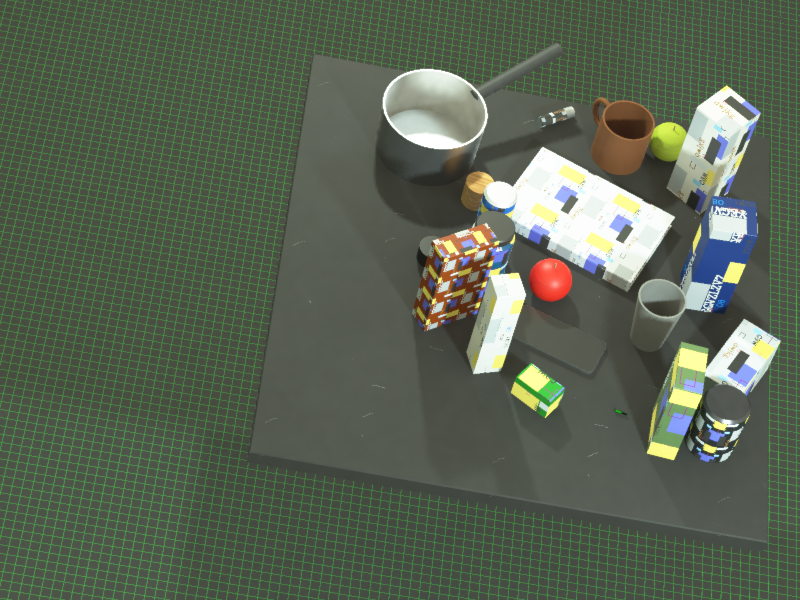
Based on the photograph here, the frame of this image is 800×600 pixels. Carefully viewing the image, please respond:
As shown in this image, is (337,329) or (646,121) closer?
(337,329)

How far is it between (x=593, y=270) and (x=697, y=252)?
6.89 inches

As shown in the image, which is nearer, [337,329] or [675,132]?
[337,329]

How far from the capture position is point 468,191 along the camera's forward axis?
417.4 centimetres

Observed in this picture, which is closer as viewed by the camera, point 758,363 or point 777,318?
point 758,363

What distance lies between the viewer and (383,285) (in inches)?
160.39

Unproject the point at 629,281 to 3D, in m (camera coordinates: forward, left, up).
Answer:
(4.132, -0.362, 0.029)

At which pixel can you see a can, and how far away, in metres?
(718,423), 3.888 metres

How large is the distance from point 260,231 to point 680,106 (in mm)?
975

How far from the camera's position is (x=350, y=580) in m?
4.592

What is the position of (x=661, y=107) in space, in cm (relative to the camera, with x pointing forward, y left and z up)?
(542.2, -54.2, 39.9)

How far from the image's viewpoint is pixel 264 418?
3882mm

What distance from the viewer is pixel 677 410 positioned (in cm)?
386.5

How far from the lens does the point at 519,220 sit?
4172 mm

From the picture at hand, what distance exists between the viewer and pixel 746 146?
4.221 meters

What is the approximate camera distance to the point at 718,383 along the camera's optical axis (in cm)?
396.8

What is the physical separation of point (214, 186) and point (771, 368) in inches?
44.66

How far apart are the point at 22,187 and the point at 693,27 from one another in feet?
4.954
